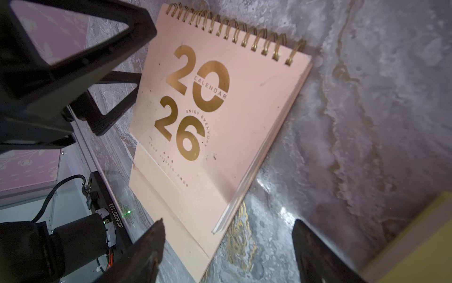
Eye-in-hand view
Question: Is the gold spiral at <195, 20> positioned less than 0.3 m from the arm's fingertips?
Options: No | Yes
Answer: Yes

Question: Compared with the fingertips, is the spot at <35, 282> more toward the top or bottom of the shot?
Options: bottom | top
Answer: bottom

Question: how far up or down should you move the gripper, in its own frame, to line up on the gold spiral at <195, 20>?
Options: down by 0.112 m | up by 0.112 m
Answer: up by 0.112 m

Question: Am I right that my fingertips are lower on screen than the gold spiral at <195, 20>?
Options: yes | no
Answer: yes

